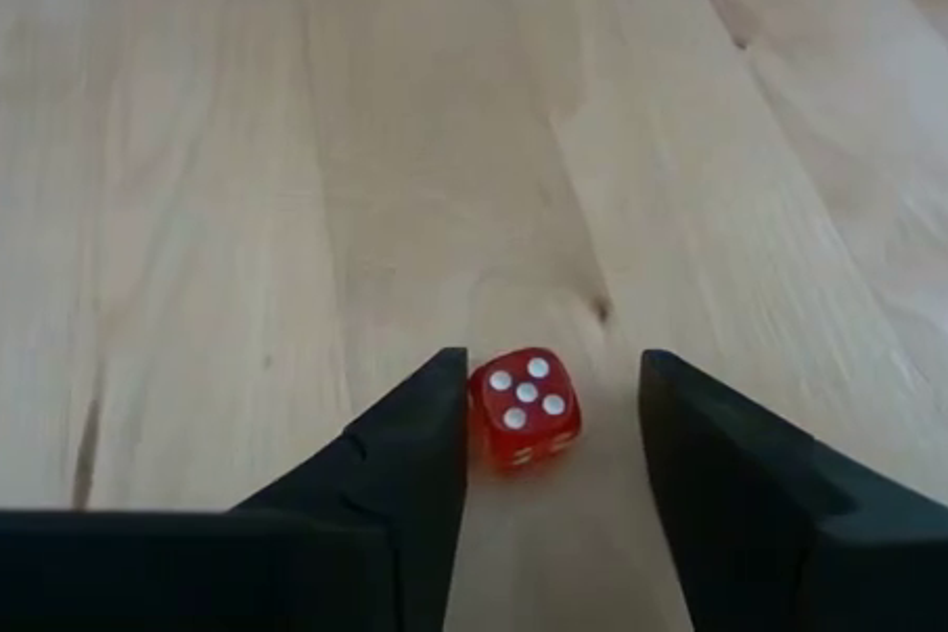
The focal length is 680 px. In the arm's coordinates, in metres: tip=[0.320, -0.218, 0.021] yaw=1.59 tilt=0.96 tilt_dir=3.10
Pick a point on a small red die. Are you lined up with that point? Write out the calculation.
Small red die: at (526, 409)
Where the gripper would land if lowered vertically: (542, 396)
Offset right in the image ≈ -0.002 m
Offset up in the image ≈ -0.003 m
Image right, in the arm's axes = (cos(yaw), sin(yaw)) = (cos(1.59), sin(1.59)) = (-0.019, 1.000)
Image up, in the arm's axes = (-sin(yaw), cos(yaw)) = (-1.000, -0.019)
Move = offset right × image right + offset up × image up = -0.002 × (-0.019, 1.000) + (-0.003) × (-1.000, -0.019) = (0.003, -0.002) m
Target = tip + move = (0.320, -0.218) + (0.003, -0.002) = (0.323, -0.220) m
Distance to move = √(0.003² + (-0.002)²) = 0.004 m
Lined up (within 0.02 m)? 0.004 < 0.02, so yes
